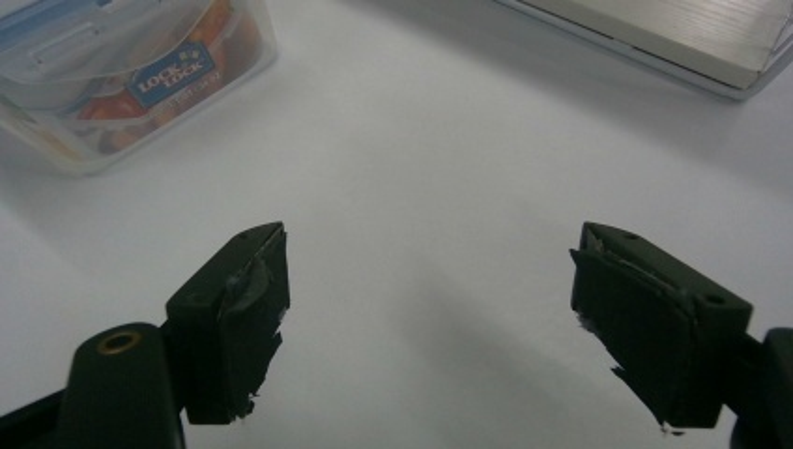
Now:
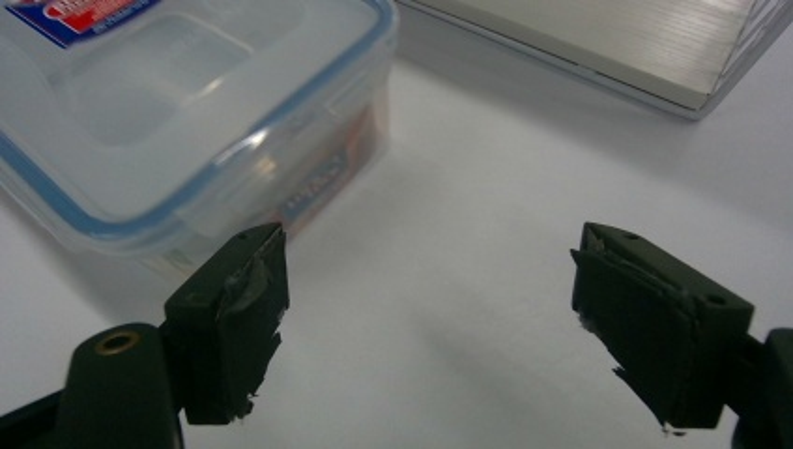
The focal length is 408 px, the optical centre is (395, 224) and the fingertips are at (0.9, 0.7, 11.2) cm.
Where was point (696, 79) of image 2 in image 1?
[745, 55]
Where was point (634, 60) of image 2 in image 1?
[677, 34]
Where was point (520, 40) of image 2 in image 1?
[553, 12]
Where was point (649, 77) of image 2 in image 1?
[692, 52]
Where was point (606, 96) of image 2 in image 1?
[643, 73]
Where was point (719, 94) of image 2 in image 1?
[770, 72]
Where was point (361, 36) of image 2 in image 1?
out of view
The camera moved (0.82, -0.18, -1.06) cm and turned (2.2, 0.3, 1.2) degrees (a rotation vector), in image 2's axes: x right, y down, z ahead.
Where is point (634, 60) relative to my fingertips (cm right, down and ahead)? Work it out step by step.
Same point in image 1: (677, 34)
Lens distortion: small
Corrected for the turn = (677, 34) rotated by (-2.2, -0.3, -1.2) degrees = (665, 48)
Shift in x = 665 - 634 = 31 px
Pixels from centre = 665 - 395 = 270 px
Depth = (focal length * move right - pixels from centre * move ahead) / shift = (408 * 0.82 - 270 * (-1.06)) / 31 = (334.56 - (-286.2)) / 31 = 620.76 / 31 = 20.0 cm
Right of the camera ~ 11.9 cm
Down from the camera ~ -8.1 cm
From the fingertips = (right, down, depth) - fingertips = (11.9, -8.1, 20.0) - (0.9, 0.7, 11.2) = (11.0, -8.8, 8.8) cm
Between the fingers? no
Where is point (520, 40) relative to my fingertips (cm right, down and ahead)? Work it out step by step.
Same point in image 1: (553, 12)
Lens distortion: small
Corrected for the turn = (553, 12) rotated by (-2.2, -0.3, -1.2) degrees = (543, 29)
Shift in x = 543 - 520 = 23 px
Pixels from centre = 543 - 395 = 148 px
Depth = (focal length * move right - pixels from centre * move ahead) / shift = (408 * 0.82 - 148 * (-1.06)) / 23 = (334.56 - (-156.88)) / 23 = 491.44 / 23 = 21.4 cm
Right of the camera = (x - centre x) * depth / focal length = (520 - 395) * 21.4 / 408 = 6.6 cm
Down from the camera = (y - centre y) * depth / focal length = (40 - 224) * 21.4 / 408 = -9.7 cm
From the fingertips = (right, down, depth) - fingertips = (6.6, -9.7, 21.4) - (0.9, 0.7, 11.2) = (5.7, -10.4, 10.2) cm
Between the fingers? no
